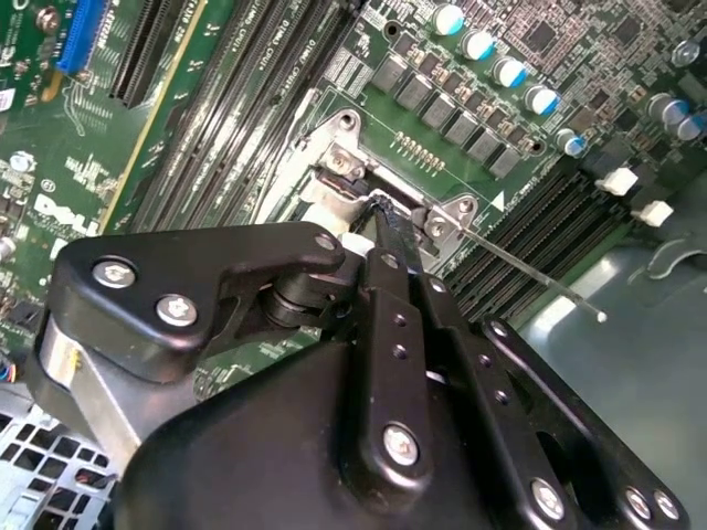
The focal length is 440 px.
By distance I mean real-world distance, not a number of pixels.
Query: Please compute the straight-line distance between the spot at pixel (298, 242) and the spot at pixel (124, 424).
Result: 5.7 centimeters
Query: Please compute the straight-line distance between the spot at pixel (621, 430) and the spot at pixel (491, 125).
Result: 11.3 centimeters
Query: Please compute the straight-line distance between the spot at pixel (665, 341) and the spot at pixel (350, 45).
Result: 14.5 centimeters
